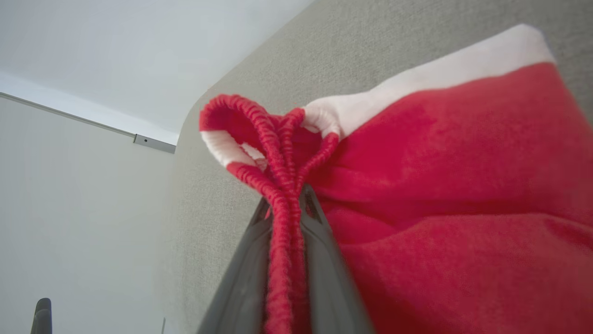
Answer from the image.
Question: what depth is the spot at 421,41 at
(Unit: m) Reply in plain English.
Answer: About 0.159 m.

Question: Tell me the distance between the spot at 340,30 and the spot at 311,78. (Unit: m) Reply in plain English.
Answer: My estimate is 0.056 m.

Question: How far from the camera would you say the spot at 42,132 is, in m? Reply in plain English.
Answer: 0.623 m or so.

